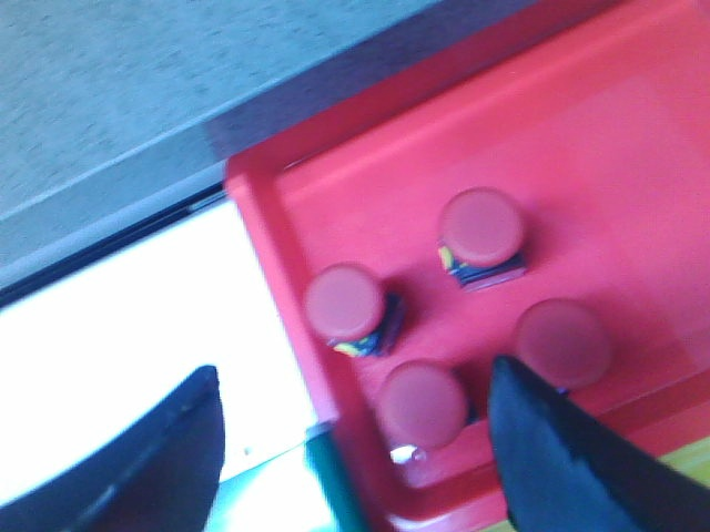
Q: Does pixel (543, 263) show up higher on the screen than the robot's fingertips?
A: yes
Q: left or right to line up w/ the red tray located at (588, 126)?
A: right
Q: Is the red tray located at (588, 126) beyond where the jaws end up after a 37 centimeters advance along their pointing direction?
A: no
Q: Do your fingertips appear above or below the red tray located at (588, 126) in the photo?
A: below
